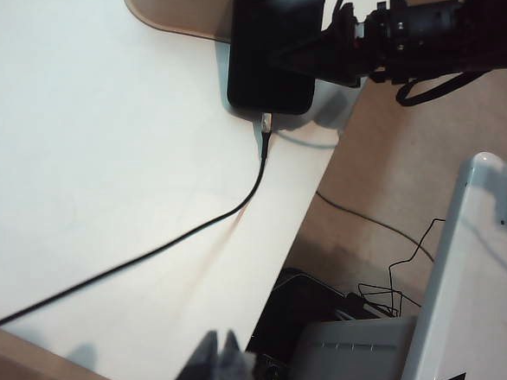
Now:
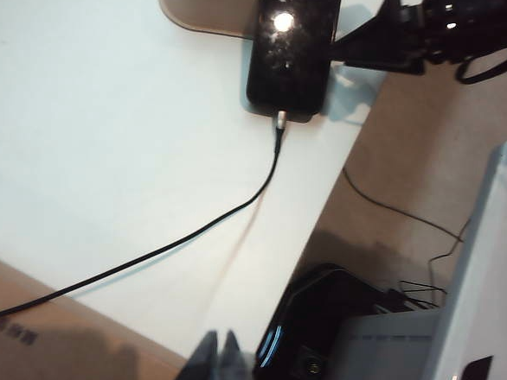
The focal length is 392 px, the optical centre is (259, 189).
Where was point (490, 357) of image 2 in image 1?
[464, 375]
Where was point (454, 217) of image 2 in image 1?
[412, 221]
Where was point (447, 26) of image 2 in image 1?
moved
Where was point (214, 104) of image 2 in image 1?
[185, 109]
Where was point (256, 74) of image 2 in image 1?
[233, 79]
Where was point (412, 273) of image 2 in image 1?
[370, 276]
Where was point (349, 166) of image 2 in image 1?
hidden
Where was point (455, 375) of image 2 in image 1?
out of view
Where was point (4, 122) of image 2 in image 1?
out of view
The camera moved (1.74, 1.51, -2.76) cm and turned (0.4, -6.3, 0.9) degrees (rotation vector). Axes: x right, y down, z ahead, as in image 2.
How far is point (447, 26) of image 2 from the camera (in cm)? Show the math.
In image 1: it moved, so can't triangulate
Estimated depth ≈ 30.3 cm
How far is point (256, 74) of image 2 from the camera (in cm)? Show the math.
In image 1: (233, 79)
Lens distortion: small
Without the rotation = (233, 79) rotated by (-0.4, 6.3, -0.9) degrees = (274, 82)
Disparity in x = 274 − 256 = 18 px
Pixels from centre = 274 − 259 = 15 px
Depth = (focal length × move right − pixels from centre × move ahead) ÷ disparity = (392 × 1.74 − 15 × (-2.76)) ÷ 18 = (682.08 − (-41.4)) ÷ 18 = 723.48 ÷ 18 = 40.2 cm
